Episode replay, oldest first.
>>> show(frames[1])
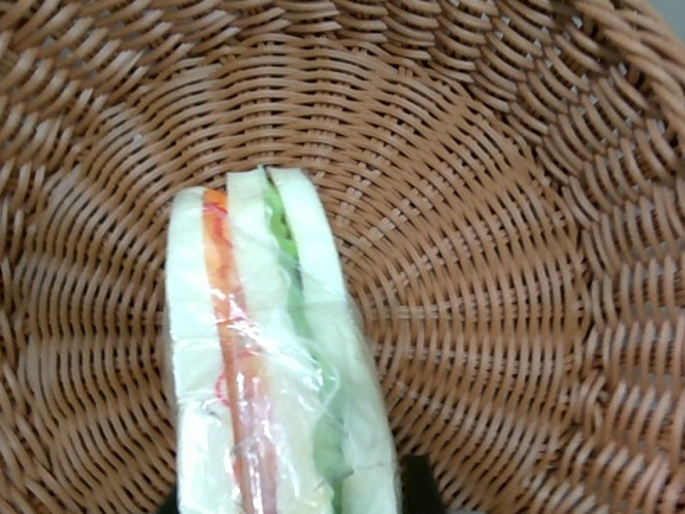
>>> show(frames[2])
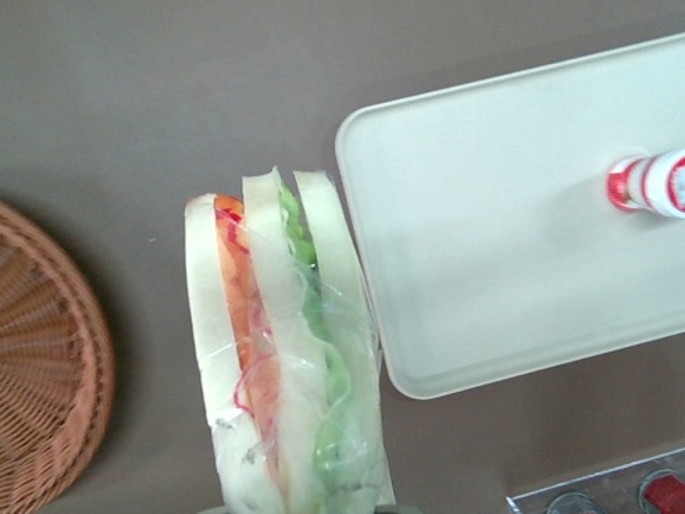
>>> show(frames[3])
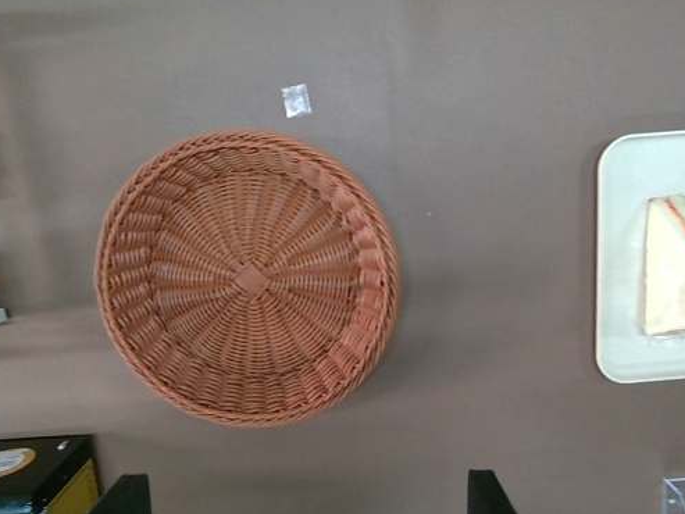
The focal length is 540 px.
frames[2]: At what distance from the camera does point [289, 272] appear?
About 14.9 centimetres.
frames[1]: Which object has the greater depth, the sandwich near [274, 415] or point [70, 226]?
Point [70, 226].
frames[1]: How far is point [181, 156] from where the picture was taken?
About 20.3 centimetres.
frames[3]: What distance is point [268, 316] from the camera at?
About 56.7 centimetres.
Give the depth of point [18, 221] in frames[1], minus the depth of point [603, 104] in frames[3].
-34.1 centimetres.
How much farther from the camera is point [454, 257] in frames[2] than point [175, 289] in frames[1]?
33.8 centimetres.
